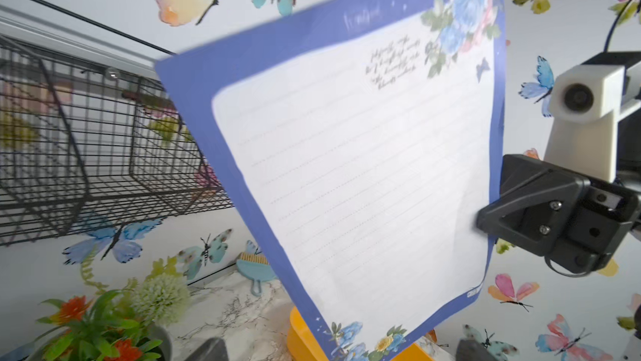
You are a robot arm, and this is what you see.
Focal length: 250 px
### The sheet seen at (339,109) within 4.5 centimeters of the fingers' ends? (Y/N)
N

